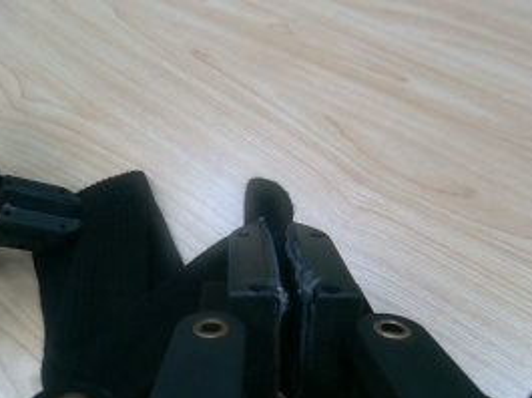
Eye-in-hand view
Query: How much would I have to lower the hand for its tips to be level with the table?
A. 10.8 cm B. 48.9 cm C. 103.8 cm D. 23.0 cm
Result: A
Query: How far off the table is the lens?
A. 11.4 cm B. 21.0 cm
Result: B
